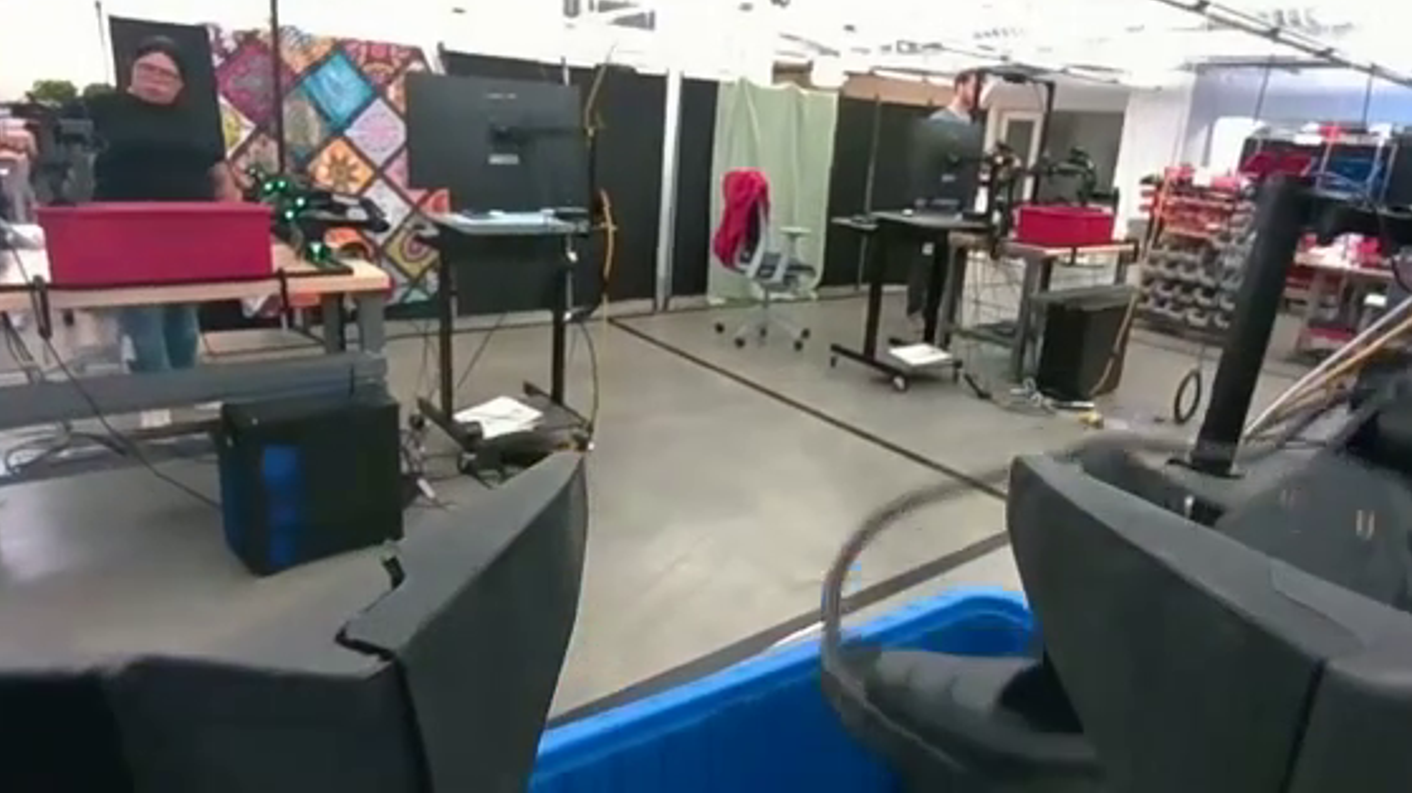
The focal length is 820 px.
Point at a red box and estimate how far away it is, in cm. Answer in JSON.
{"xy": [122, 246], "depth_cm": 224.6}
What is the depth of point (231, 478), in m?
2.42
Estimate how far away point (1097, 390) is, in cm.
465.2
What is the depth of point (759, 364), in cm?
493.0
